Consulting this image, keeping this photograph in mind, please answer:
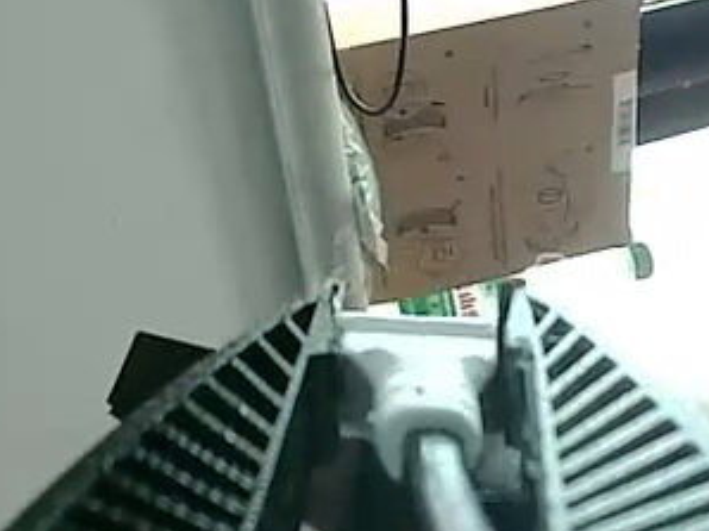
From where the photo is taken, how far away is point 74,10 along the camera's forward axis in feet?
1.495

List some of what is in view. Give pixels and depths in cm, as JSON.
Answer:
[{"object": "white plug", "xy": [408, 382], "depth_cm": 12.6}]

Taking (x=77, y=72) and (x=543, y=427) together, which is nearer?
(x=543, y=427)

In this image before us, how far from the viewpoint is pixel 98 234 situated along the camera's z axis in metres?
0.542

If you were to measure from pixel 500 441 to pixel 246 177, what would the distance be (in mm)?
427

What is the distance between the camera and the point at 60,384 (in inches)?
23.83

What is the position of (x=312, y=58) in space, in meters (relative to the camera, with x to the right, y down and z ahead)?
(-0.019, -0.095, 0.489)

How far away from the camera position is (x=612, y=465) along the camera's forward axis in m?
0.099

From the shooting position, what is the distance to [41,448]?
0.637 meters

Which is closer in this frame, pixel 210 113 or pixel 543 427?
pixel 543 427

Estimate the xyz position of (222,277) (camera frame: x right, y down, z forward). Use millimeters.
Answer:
(-71, 6, 588)

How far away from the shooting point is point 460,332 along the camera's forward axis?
13.5 cm

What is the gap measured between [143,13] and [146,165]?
8.4cm

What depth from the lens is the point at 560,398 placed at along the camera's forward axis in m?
0.108

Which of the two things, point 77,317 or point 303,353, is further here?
point 77,317

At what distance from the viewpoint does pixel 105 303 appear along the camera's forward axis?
57.6 cm

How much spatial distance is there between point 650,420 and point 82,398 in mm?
549

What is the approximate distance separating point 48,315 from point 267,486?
0.490 meters
